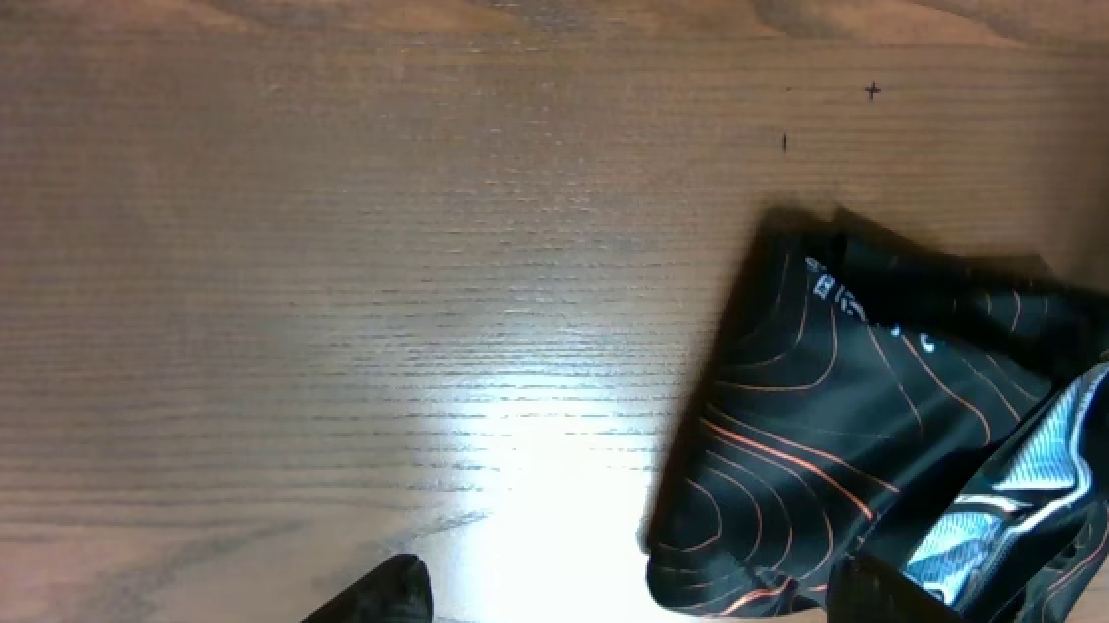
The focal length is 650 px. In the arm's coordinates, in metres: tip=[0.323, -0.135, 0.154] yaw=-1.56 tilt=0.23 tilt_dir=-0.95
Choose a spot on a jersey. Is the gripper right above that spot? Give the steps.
Jersey: at (885, 405)
Spot straight below the gripper: (549, 309)
Gap right in the picture ≈ 0.132 m
Gap up in the picture ≈ -0.036 m
Picture right, in the arm's axes = (cos(yaw), sin(yaw)) = (cos(-1.56), sin(-1.56)) = (0.011, -1.000)
Picture up, in the arm's axes = (-sin(yaw), cos(yaw)) = (1.000, 0.011)
Move = gap right * picture right + gap up * picture up = 0.132 * (0.011, -1.000) + (-0.036) * (1.000, 0.011) = (-0.035, -0.132) m
Target = tip + move = (0.323, -0.135) + (-0.035, -0.132) = (0.288, -0.267) m
Distance to move = sqrt((-0.035)^2 + (-0.132)^2) = 0.137 m
Lined up (within 0.02 m)? 0.137 >= 0.02, so no
